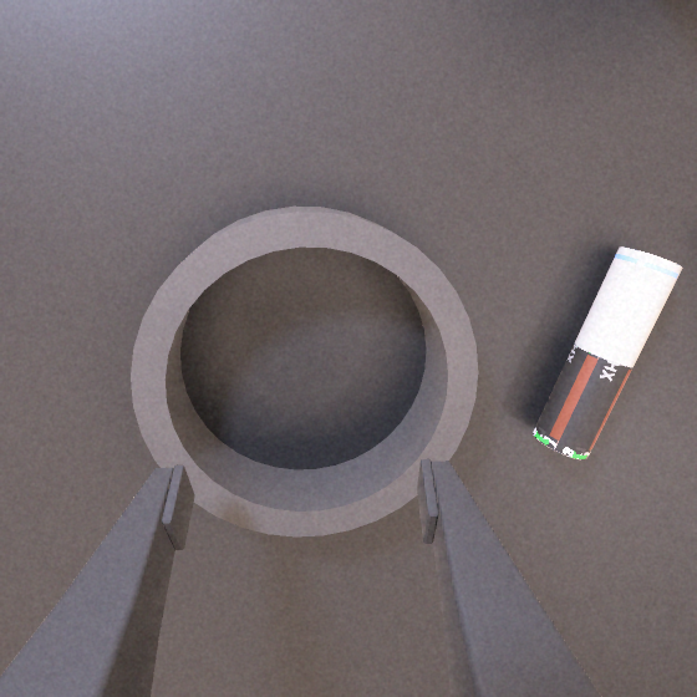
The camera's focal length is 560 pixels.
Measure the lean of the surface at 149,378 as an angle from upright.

90°

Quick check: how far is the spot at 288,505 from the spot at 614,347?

0.107 m

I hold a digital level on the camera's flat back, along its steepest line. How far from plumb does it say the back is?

71°

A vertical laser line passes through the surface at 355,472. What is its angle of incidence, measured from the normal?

90°

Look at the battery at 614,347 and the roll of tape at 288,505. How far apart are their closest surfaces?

0.031 m

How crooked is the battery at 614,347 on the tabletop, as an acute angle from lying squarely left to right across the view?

71°

